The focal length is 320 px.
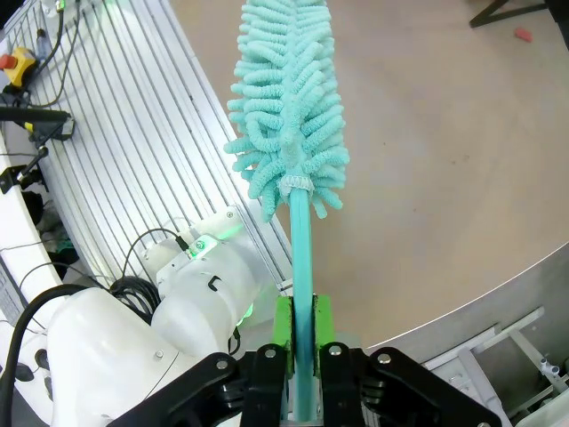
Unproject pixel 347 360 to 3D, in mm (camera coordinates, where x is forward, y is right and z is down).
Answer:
(97, 23, 45)

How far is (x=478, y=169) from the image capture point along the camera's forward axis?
0.375 m

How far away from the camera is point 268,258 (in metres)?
0.583

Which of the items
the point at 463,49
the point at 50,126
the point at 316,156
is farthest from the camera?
the point at 50,126

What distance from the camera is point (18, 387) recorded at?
78.3cm

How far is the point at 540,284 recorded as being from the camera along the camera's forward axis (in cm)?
125.7

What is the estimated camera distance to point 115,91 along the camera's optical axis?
1.944 ft

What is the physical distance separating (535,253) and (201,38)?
0.595 meters

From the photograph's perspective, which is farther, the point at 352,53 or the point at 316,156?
the point at 352,53

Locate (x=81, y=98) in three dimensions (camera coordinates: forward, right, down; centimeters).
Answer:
(60.8, -43.9, -28.2)

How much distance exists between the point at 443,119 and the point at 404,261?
200 millimetres

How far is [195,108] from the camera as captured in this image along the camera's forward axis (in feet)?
1.881

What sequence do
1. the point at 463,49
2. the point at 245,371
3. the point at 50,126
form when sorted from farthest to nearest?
the point at 50,126, the point at 463,49, the point at 245,371

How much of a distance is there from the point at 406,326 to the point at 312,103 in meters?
0.409

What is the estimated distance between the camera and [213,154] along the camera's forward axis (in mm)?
583

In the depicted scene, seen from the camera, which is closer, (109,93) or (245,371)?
(245,371)

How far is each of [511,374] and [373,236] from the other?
2021 mm

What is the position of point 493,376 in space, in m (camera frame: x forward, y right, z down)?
(1.560, 1.390, 0.978)

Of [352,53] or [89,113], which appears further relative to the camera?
[89,113]

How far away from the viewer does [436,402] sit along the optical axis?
0.253 ft

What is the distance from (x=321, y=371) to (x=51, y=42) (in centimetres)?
88.4

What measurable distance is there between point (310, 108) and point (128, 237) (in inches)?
24.34

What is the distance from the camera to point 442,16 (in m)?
0.337
